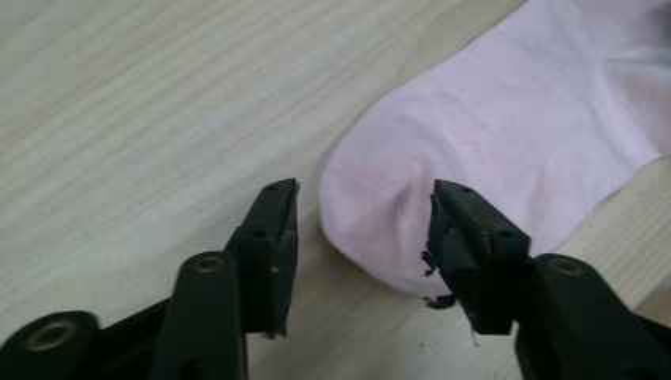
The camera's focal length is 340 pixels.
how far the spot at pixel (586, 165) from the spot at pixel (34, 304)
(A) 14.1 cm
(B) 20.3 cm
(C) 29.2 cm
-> B
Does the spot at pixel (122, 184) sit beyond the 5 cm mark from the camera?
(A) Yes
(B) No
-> A
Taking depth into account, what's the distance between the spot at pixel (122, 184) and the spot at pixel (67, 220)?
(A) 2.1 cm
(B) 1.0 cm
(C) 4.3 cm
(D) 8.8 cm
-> A
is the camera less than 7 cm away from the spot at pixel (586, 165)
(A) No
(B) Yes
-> A
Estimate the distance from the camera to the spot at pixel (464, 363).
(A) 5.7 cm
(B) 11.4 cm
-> B
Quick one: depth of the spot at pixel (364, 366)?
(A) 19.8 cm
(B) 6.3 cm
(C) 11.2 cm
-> C
